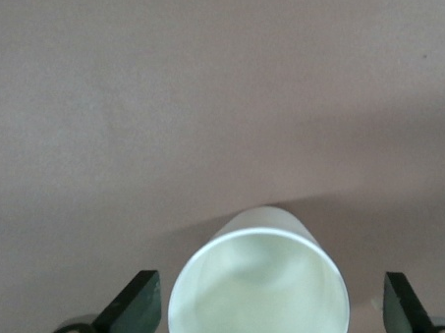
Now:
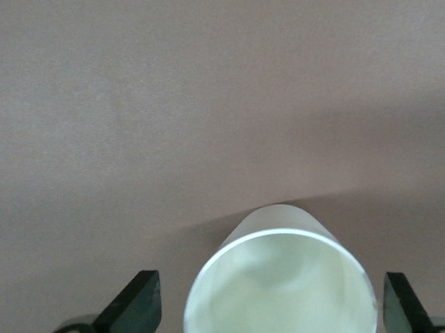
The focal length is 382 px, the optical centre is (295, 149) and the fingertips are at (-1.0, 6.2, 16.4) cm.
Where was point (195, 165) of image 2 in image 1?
[184, 170]
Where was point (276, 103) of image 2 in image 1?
[260, 110]
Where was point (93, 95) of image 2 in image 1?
[86, 105]
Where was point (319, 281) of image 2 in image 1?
[300, 280]
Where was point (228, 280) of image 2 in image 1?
[215, 280]
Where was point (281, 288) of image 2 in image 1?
[265, 287]
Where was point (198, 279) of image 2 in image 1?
[181, 278]
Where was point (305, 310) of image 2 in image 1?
[287, 308]
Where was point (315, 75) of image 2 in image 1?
[297, 82]
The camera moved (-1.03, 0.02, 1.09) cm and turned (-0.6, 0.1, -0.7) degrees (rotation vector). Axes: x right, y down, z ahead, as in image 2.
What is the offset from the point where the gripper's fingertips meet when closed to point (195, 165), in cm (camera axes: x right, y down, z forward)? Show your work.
Match in image 1: (184, 170)
Lens distortion: small
With the camera's turn undone = (184, 170) rotated by (0.6, -0.1, 0.7) degrees = (183, 165)
Disparity in x = 183 - 195 = -12 px
Pixels from centre = 183 - 295 = -112 px
Depth = (focal length * move right - pixels from centre * move ahead) / disparity = (382 * (-1.03) - (-112) * 1.09) / (-12) = (-393.46 - (-122.08)) / (-12) = -271.38 / (-12) = 22.6 cm
Right of the camera = (x - centre x) * depth / focal length = (195 - 295) * 22.6 / 382 = -5.9 cm
Down from the camera = (y - centre y) * depth / focal length = (165 - 149) * 22.6 / 382 = 0.9 cm
Offset = (right, down, depth) - fingertips = (-5.9, 0.9, 22.6) - (-1.0, 6.2, 16.4) = (-4.9, -5.3, 6.2) cm
Between the fingers? no
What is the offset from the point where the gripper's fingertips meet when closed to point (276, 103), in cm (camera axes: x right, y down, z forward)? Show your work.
Match in image 1: (260, 110)
Lens distortion: small
With the camera's turn undone = (260, 110) rotated by (0.6, -0.1, 0.7) degrees = (260, 106)
Disparity in x = 260 - 276 = -16 px
Pixels from centre = 260 - 295 = -35 px
Depth = (focal length * move right - pixels from centre * move ahead) / disparity = (382 * (-1.03) - (-35) * 1.09) / (-16) = (-393.46 - (-38.15)) / (-16) = -355.31 / (-16) = 22.2 cm
Right of the camera = (x - centre x) * depth / focal length = (276 - 295) * 22.2 / 382 = -1.1 cm
Down from the camera = (y - centre y) * depth / focal length = (103 - 149) * 22.2 / 382 = -2.7 cm
Offset = (right, down, depth) - fingertips = (-1.1, -2.7, 22.2) - (-1.0, 6.2, 16.4) = (-0.1, -8.9, 5.8) cm
Between the fingers? no
